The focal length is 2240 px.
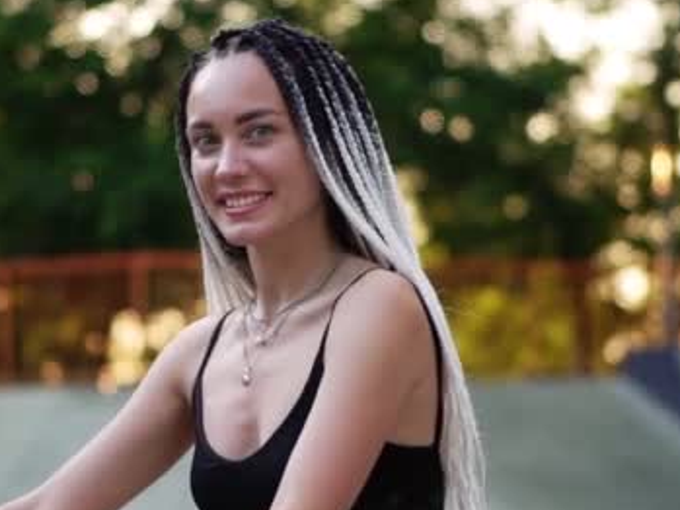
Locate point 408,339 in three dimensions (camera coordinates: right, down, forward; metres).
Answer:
(0.08, 0.09, 2.52)

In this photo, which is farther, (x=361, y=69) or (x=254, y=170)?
(x=361, y=69)

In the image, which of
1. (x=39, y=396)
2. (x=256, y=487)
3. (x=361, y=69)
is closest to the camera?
(x=256, y=487)

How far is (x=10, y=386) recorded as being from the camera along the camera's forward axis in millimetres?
20931

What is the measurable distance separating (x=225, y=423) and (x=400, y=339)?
0.86ft

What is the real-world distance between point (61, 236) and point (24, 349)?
632 centimetres

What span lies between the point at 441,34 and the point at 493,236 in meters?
3.35

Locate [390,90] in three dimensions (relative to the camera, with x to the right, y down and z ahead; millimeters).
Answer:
(656, -2132, 29099)

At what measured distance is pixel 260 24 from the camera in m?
2.67

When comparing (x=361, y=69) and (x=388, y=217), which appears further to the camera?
(x=361, y=69)

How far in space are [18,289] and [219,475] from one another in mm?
20173

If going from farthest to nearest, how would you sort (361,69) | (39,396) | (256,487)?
(361,69)
(39,396)
(256,487)

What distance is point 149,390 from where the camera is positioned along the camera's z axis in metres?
2.78

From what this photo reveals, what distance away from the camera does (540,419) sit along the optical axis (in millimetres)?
18117

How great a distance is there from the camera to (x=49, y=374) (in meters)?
23.0

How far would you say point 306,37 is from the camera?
8.58ft

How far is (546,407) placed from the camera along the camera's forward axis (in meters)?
18.4

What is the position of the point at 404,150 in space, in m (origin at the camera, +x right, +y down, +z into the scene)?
(0.85, -1.39, 29.89)

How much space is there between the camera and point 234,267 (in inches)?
113

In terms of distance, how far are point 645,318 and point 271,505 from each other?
23.2 meters

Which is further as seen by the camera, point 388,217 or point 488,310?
point 488,310

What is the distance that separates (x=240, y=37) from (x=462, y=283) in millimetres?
21432

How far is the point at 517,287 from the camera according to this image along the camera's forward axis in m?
24.3
